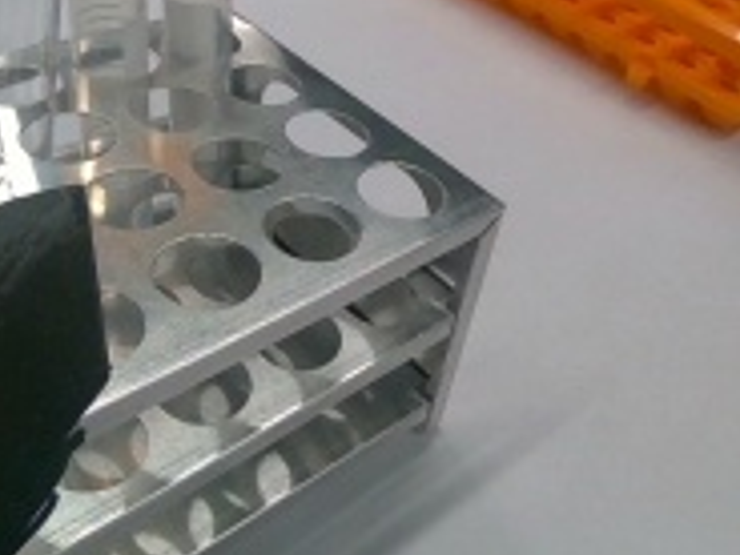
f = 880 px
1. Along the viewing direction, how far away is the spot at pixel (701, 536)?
220 millimeters
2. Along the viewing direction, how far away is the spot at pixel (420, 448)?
228 millimeters
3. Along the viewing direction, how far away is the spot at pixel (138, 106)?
189 millimeters
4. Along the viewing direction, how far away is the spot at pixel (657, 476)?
231 millimeters
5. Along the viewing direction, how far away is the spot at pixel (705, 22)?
340 millimeters
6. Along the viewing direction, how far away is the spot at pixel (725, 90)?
360 millimeters
